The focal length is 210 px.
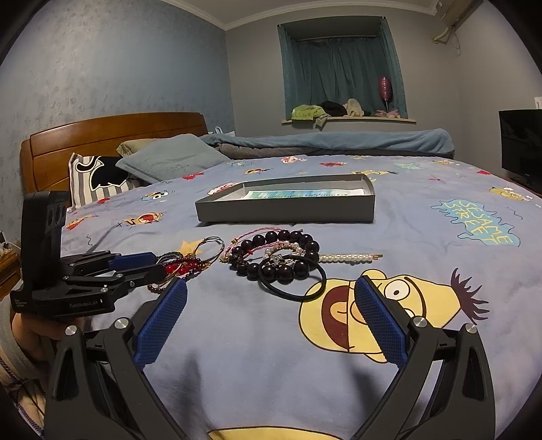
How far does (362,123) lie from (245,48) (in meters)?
1.843

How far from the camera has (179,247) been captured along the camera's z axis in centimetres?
28.2

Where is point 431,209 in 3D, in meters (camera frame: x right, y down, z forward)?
(0.259, -0.020, 0.256)

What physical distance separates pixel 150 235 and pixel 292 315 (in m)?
0.296

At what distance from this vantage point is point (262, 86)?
88.57 inches

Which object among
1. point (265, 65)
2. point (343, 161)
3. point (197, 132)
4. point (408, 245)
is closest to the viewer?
point (408, 245)

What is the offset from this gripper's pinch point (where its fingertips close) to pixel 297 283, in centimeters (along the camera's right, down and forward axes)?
(2.4, 1.7, 4.6)

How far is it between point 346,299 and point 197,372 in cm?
12.5

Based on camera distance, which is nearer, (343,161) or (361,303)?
(361,303)

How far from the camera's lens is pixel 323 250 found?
0.212 m

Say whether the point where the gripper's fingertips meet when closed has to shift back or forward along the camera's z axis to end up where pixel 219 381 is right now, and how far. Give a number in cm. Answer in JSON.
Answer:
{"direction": "back", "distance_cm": 2.8}

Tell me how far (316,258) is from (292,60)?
2880 millimetres

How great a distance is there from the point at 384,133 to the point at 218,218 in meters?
1.222

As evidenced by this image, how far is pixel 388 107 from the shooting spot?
2.196 metres

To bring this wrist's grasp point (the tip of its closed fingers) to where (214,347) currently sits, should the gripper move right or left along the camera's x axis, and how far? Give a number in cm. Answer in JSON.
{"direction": "left", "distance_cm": 4.0}

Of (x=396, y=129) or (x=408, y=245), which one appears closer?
(x=408, y=245)

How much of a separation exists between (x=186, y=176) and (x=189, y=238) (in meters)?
0.766

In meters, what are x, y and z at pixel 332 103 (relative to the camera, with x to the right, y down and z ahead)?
(0.808, -1.516, 2.258)

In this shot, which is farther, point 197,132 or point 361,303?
point 197,132

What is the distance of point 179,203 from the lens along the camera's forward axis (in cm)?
53.8

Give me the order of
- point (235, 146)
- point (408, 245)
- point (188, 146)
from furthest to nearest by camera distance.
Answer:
1. point (235, 146)
2. point (188, 146)
3. point (408, 245)

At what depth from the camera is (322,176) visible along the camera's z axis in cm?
44.2

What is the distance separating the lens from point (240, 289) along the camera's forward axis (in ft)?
0.597

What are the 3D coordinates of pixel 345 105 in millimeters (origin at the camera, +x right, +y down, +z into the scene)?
(990, -1513, 2271)

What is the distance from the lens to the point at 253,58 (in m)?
2.105

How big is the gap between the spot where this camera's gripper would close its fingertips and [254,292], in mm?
53

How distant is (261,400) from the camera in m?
0.089
